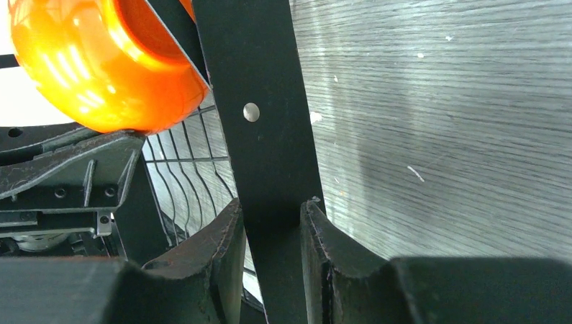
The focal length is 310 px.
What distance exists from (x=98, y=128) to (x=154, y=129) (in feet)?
0.098

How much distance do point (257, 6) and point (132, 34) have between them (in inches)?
2.30

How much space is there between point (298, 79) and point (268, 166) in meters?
0.038

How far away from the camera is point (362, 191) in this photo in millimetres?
167

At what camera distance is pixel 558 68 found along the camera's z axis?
98 mm

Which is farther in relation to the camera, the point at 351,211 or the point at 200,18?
the point at 351,211

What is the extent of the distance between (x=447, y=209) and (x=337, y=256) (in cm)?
8.0

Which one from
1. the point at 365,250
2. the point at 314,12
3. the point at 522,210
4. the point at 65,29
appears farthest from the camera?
the point at 314,12

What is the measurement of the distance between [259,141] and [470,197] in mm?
89

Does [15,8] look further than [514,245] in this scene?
Yes

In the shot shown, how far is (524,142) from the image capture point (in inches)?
4.27

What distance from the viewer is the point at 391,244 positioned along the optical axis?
0.162 meters

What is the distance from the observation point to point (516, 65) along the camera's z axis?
4.13 inches

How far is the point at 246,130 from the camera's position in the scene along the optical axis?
0.407 ft

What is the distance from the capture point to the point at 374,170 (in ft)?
0.519

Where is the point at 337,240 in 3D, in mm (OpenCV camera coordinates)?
(16, 23, 93)

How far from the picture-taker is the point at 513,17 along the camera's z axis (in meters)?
0.103

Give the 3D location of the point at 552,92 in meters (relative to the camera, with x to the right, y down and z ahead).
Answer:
(0.085, -0.022, 0.100)

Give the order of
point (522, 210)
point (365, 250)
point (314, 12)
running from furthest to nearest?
point (314, 12), point (522, 210), point (365, 250)

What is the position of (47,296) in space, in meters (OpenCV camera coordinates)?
(-0.024, 0.014, 0.031)

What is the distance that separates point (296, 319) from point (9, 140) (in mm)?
199

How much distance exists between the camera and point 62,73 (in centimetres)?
14.2
